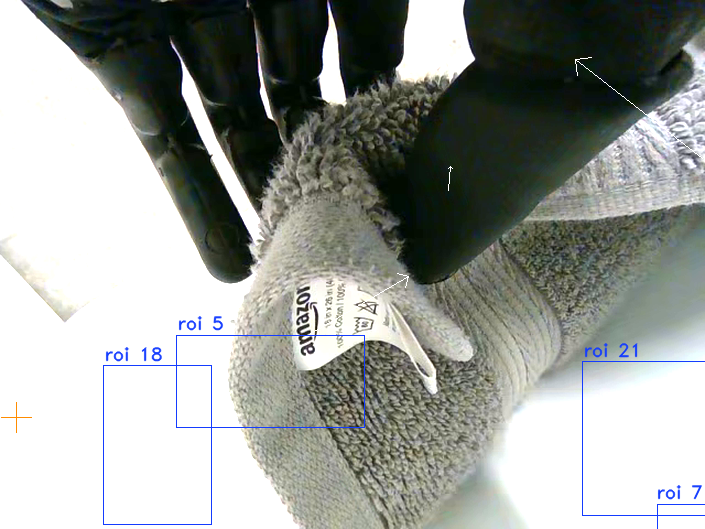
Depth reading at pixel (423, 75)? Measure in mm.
744
